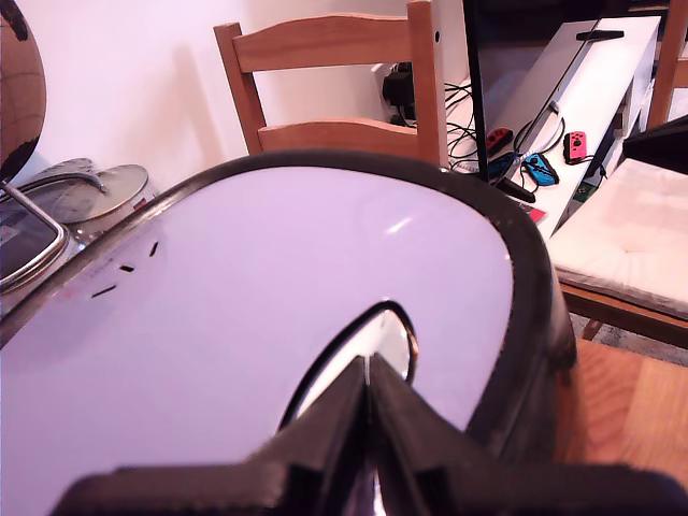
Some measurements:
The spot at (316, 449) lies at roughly 8.4 centimetres from the camera.
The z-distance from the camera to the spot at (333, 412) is 9.8 centimetres.
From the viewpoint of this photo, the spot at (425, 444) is 8.5 centimetres away.
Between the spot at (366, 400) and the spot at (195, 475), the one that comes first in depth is the spot at (195, 475).
